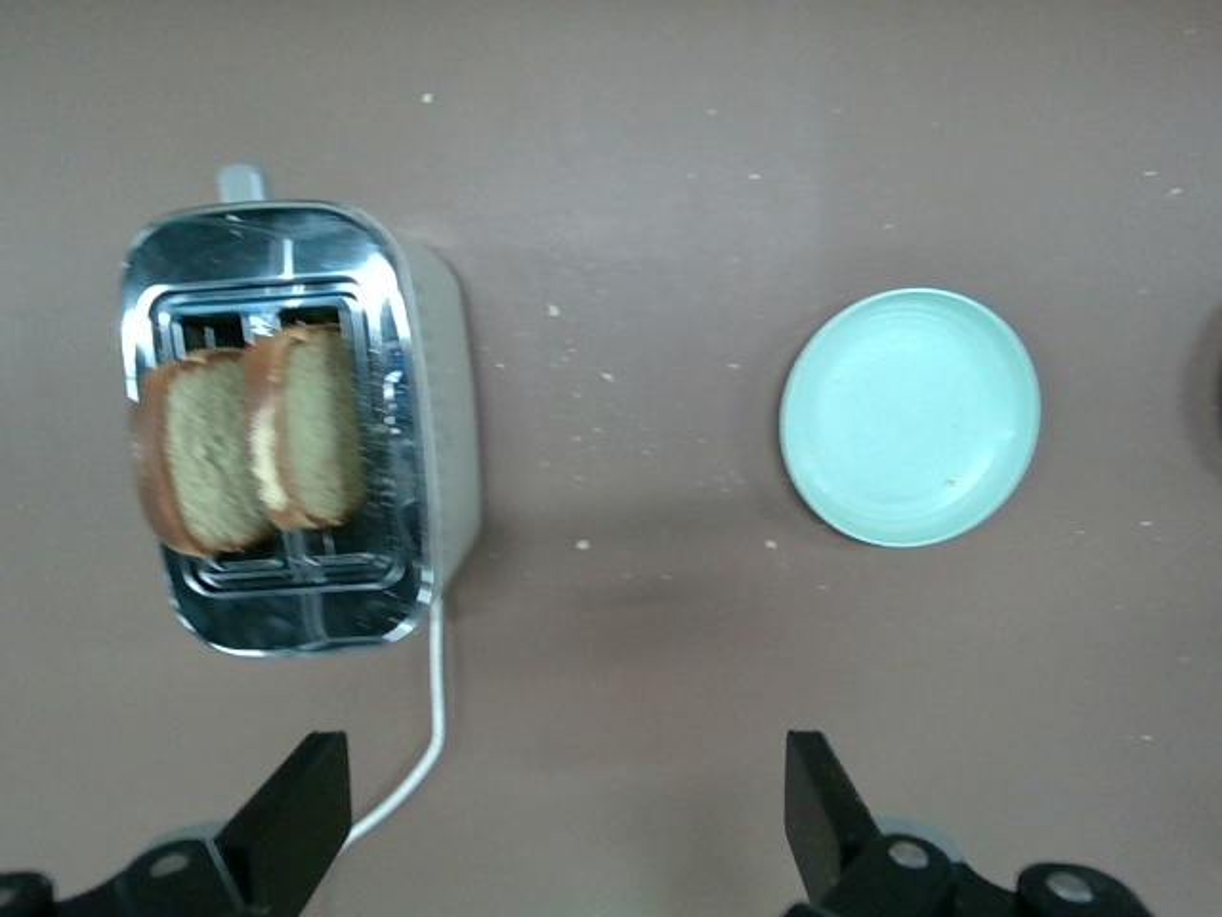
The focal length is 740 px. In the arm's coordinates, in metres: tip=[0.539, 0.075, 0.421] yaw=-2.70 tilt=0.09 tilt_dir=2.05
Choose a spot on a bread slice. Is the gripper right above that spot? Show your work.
Bread slice: pixel (308, 463)
Going straight down, the gripper lands at: (602, 447)
Error right in the image ≈ -0.144 m
Error up in the image ≈ 0.027 m, ignoring height (the point only appears below the landing spot because of the viewpoint)
Image right, in the arm's axes = (cos(yaw), sin(yaw)) = (cos(-2.70), sin(-2.70)) = (-0.904, -0.427)
Image up, in the arm's axes = (-sin(yaw), cos(yaw)) = (0.427, -0.904)
Move = error right × image right + error up × image up = -0.144 × (-0.904, -0.427) + 0.027 × (0.427, -0.904) = (0.142, 0.037) m
New position = tip + move = (0.539, 0.075) + (0.142, 0.037) = (0.681, 0.112) m
Length of the move = √(0.142² + 0.037²) = 0.147 m
Lined up (within 0.02 m)? 0.147 ≥ 0.02, so no
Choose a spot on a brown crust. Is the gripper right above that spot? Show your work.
Brown crust: pixel (155, 482)
Going straight down, the gripper lands at: (602, 447)
Error right in the image ≈ -0.212 m
Error up in the image ≈ 0.023 m, ignoring height (the point only appears below the landing spot because of the viewpoint)
Image right, in the arm's axes = (cos(yaw), sin(yaw)) = (cos(-2.70), sin(-2.70)) = (-0.904, -0.427)
Image up, in the arm's axes = (-sin(yaw), cos(yaw)) = (0.427, -0.904)
Move = error right × image right + error up × image up = -0.212 × (-0.904, -0.427) + 0.023 × (0.427, -0.904) = (0.201, 0.070) m
New position = tip + move = (0.539, 0.075) + (0.201, 0.070) = (0.740, 0.145) m
Length of the move = √(0.201² + 0.070²) = 0.213 m
Lined up (within 0.02 m)? 0.213 ≥ 0.02, so no
